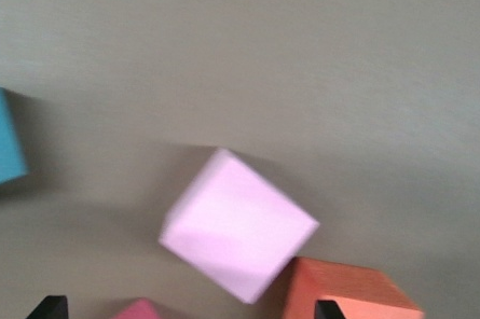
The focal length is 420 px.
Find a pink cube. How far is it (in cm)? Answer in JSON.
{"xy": [232, 225], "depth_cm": 22.1}
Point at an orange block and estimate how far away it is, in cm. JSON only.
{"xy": [383, 317], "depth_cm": 23.4}
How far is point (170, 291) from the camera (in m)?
0.290
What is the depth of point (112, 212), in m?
0.280
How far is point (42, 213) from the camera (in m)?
0.279
